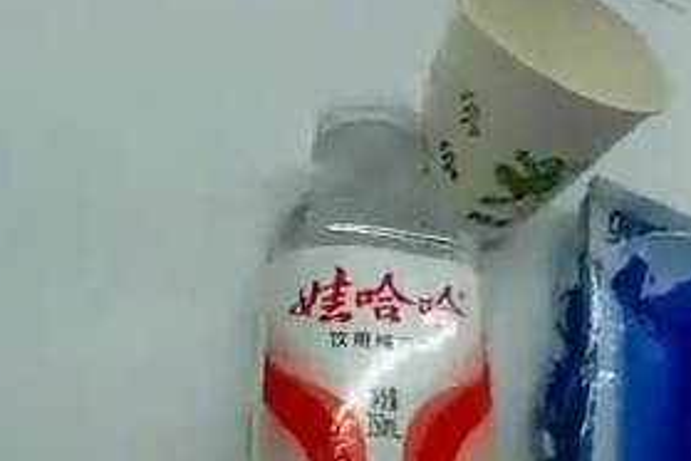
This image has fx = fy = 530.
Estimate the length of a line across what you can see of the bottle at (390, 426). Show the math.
Real size ≈ 4.8 cm
Endpoints: (256, 426), (491, 426)
Size in pixels = 491 - 256 = 235 px
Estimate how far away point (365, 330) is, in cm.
10.2
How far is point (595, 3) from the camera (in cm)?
15.1
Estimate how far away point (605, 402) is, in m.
0.143
